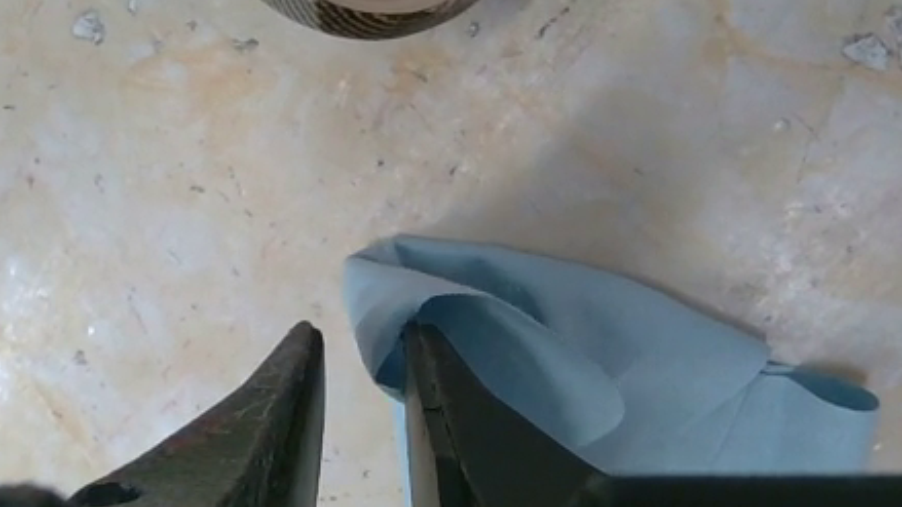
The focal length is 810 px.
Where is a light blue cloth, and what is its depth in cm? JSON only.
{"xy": [650, 386], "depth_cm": 16.6}
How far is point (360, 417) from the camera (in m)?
0.20
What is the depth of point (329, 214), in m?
0.19
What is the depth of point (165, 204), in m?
0.20
